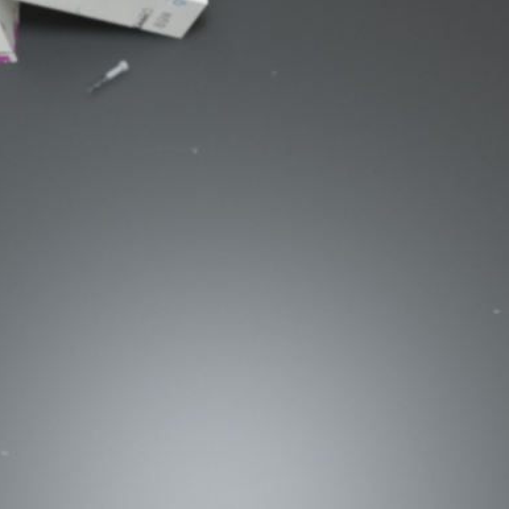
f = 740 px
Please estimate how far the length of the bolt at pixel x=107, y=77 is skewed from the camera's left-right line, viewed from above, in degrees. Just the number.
39
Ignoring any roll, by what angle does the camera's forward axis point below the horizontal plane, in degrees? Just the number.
73
